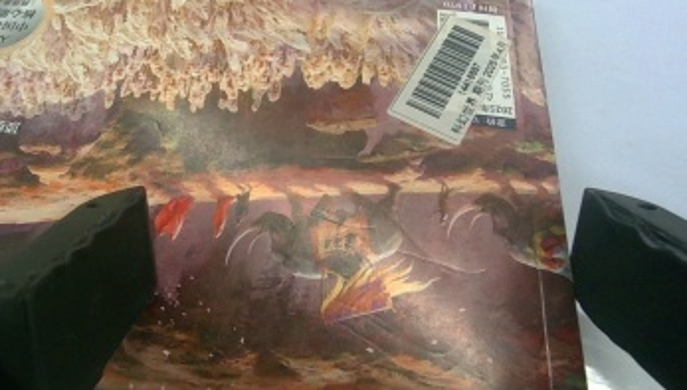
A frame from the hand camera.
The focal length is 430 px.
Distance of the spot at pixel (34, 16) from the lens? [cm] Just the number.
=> 11.8
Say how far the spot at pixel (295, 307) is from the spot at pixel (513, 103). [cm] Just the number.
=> 7.1
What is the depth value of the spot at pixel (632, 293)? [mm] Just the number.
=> 74
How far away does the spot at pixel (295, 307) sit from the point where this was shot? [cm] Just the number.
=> 8.3
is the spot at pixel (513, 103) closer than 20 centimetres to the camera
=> yes
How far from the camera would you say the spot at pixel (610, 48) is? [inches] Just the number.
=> 6.1
